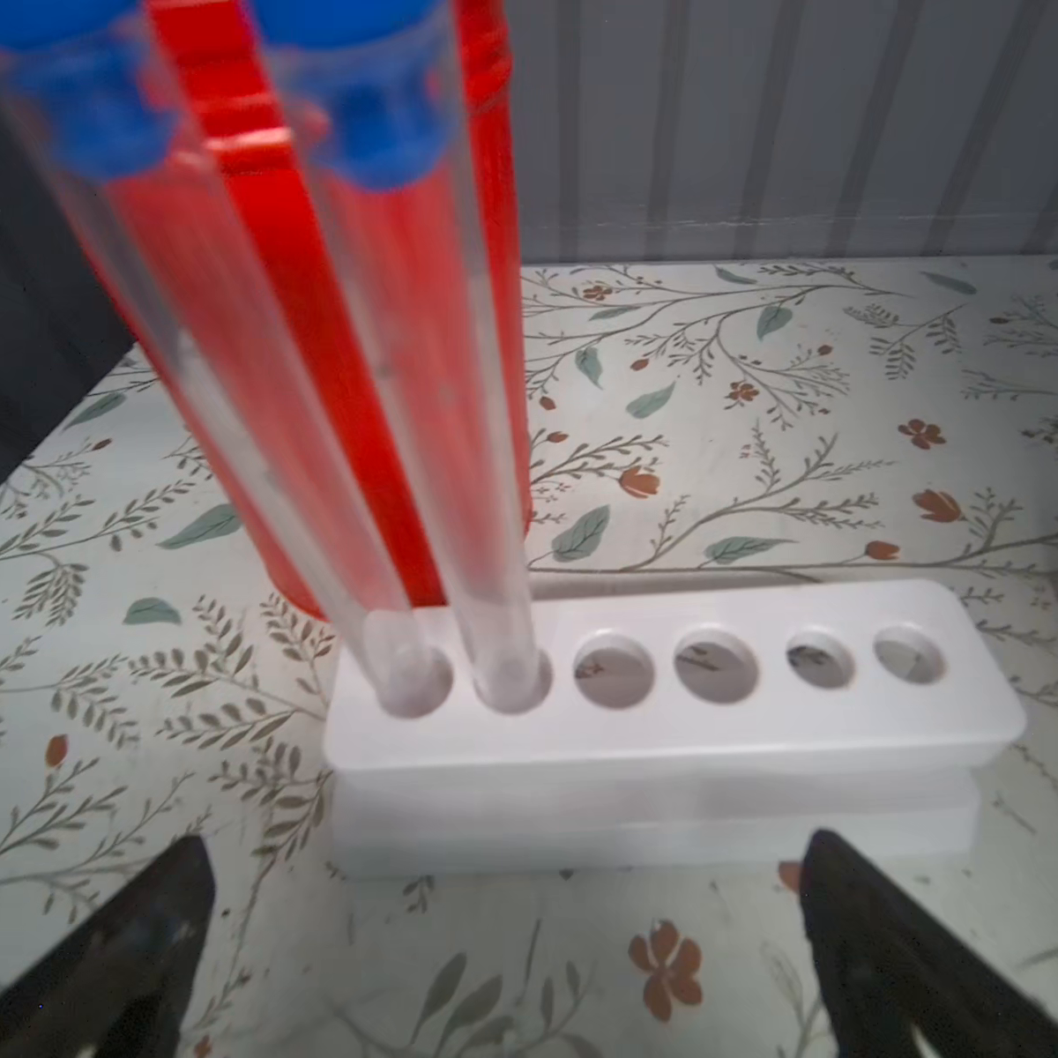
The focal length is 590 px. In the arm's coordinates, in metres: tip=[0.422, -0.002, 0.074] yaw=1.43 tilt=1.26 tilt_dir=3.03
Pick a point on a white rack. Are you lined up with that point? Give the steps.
White rack: at (665, 732)
Where the gripper would land if lowered vertically: (522, 966)
Offset right in the image: about 0.033 m
Offset up in the image: about 0.026 m
Image right, in the arm's axes = (cos(yaw), sin(yaw)) = (cos(1.43), sin(1.43)) = (0.140, 0.990)
Image up, in the arm's axes = (-sin(yaw), cos(yaw)) = (-0.990, 0.140)
Move = offset right * image right + offset up * image up = 0.033 * (0.140, 0.990) + 0.026 * (-0.990, 0.140) = (-0.021, 0.036) m
Goal = tip + move = (0.422, -0.002) + (-0.021, 0.036) = (0.401, 0.034) m
Length of the move = sqrt((-0.021)^2 + 0.036^2) = 0.042 m
Lined up (within 0.02 m)? 0.042 >= 0.02, so no
